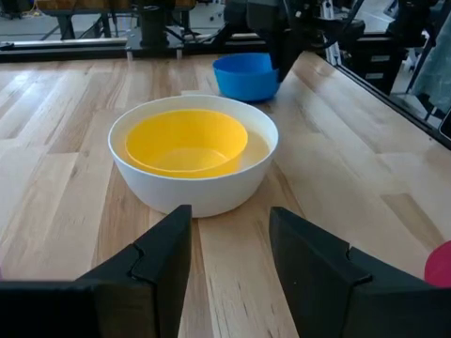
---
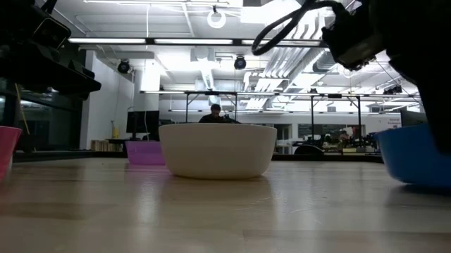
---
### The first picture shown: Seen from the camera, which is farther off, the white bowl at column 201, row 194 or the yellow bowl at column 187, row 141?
the yellow bowl

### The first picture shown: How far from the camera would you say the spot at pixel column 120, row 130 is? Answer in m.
0.301m

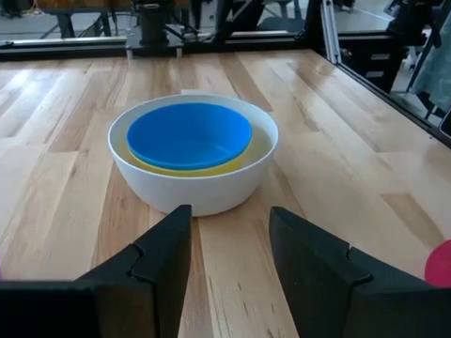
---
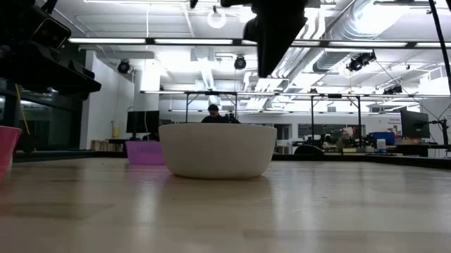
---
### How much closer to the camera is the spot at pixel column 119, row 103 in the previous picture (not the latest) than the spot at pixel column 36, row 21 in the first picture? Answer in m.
3.133m

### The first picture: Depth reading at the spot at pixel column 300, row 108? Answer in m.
0.477m

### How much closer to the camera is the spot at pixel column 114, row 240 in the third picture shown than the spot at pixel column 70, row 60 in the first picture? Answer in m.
0.424m

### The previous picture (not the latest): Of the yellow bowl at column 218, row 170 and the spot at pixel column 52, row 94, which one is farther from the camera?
the spot at pixel column 52, row 94

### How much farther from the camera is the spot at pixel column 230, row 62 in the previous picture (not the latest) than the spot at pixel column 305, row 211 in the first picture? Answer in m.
0.359m

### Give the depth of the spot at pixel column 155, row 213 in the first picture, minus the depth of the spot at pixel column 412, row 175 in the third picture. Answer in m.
-0.055m

